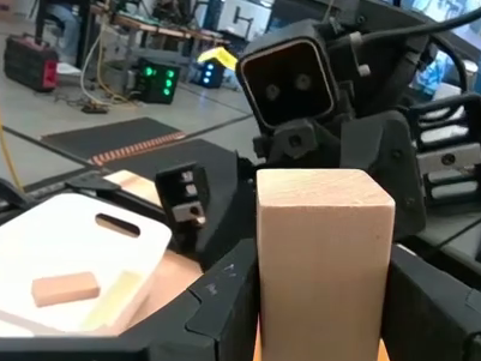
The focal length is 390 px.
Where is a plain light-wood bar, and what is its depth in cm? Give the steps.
Location: (323, 281)
Endpoints: (260, 288), (385, 288)
Apparent span = 385 − 260 = 125 px
Actual span ≈ 2.9 cm
Depth = focal length × actual span / apparent span = 390 × 2.9 / 125 = 9.0 cm
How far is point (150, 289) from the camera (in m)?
0.464
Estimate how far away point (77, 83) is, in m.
3.805
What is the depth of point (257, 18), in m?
4.953
